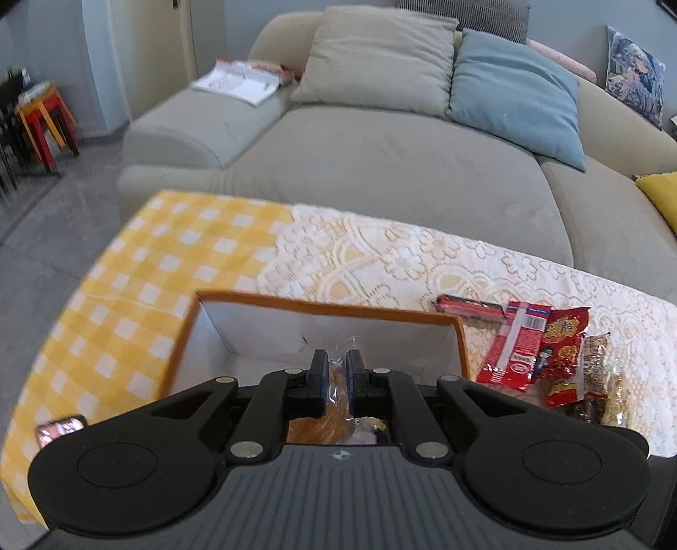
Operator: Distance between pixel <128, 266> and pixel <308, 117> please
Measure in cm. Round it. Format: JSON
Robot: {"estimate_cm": 55}
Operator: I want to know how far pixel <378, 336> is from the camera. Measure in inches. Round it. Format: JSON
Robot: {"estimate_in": 10}
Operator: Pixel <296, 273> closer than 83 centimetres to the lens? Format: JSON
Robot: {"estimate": true}
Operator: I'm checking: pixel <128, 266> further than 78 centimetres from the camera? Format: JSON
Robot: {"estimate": false}
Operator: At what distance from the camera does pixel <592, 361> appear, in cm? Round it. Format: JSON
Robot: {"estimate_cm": 26}
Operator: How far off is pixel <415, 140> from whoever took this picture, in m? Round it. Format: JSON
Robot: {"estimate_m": 0.63}
